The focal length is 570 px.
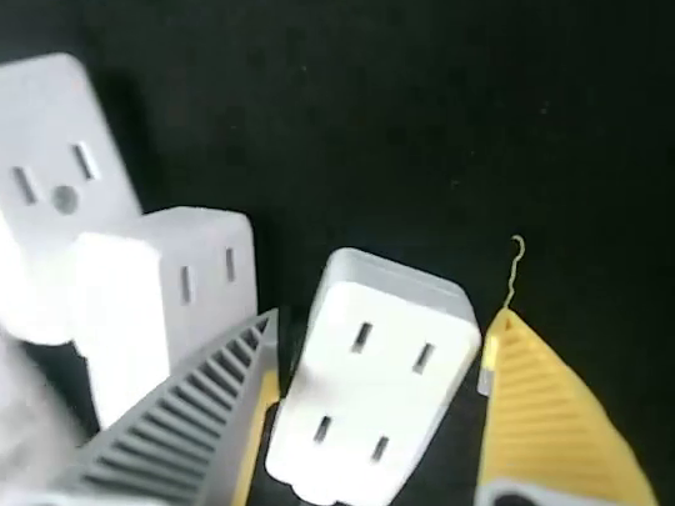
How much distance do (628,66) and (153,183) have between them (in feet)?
0.315

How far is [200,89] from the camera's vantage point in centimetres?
11.4

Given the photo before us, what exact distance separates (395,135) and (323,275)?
33mm

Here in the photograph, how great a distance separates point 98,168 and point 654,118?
4.23 inches

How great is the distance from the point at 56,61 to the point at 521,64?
87 millimetres

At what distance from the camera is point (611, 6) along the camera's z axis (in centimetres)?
10.6

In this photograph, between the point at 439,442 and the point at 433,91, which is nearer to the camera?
the point at 433,91

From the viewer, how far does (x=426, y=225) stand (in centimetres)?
11.8

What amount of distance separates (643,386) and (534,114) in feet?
0.207

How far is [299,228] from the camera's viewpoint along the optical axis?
4.69 inches

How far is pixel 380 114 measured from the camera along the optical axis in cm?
11.3

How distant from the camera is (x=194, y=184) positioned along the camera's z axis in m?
0.119

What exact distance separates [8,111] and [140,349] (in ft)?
0.155

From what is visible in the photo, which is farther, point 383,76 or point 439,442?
point 439,442

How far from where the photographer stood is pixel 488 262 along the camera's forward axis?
0.119 m

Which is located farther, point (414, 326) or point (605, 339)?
point (605, 339)

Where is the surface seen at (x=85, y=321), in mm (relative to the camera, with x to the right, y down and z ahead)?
(-46, 13, 104)

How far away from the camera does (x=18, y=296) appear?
10.4 cm

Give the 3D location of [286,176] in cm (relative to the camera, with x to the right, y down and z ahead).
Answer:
(-1.1, -1.6, 11.7)

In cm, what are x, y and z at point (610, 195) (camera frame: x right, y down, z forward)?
(5.4, -1.1, 11.5)

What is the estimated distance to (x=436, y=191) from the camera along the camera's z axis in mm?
116
